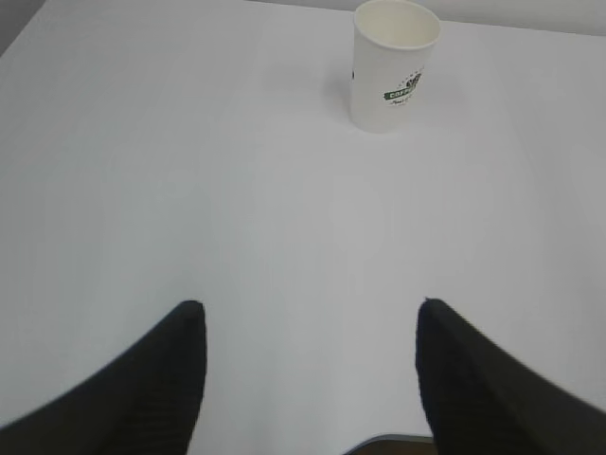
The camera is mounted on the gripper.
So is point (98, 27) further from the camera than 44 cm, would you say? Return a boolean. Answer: true
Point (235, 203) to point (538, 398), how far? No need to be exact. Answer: roughly 39 cm
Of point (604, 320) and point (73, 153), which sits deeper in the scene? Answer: point (73, 153)
